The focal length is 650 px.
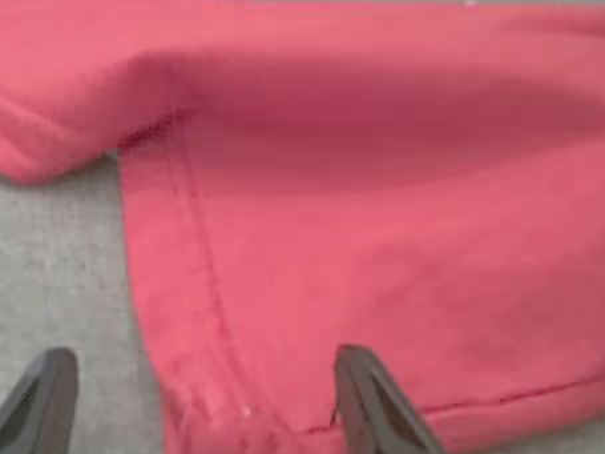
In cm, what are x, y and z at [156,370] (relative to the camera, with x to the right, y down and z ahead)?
(-2.5, 2.5, 10.8)

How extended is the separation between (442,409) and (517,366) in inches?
0.73

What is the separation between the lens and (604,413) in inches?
5.15

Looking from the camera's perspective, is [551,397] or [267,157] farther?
[267,157]

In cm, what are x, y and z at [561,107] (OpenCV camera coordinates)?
(5.4, -2.4, 15.0)

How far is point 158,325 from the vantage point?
118 millimetres

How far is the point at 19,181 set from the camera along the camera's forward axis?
15.1 cm

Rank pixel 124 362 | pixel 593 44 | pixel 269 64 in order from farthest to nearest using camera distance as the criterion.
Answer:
pixel 593 44 > pixel 269 64 > pixel 124 362

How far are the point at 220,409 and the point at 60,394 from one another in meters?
0.03

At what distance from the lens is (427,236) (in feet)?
0.45

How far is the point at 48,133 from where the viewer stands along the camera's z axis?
0.15 metres

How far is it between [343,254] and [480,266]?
0.086 feet

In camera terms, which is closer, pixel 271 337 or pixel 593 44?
pixel 271 337

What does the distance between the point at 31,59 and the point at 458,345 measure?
0.13 meters

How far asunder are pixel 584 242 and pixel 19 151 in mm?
123

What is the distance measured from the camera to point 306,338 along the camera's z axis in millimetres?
122

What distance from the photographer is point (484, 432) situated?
0.380ft

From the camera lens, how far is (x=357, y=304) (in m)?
0.13

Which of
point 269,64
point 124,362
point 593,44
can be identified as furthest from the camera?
point 593,44

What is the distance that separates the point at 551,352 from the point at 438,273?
2.5 centimetres

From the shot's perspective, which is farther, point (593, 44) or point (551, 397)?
point (593, 44)

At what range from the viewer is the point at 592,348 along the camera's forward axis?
129mm

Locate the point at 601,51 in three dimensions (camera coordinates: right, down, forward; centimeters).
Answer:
(6.9, -4.0, 16.9)
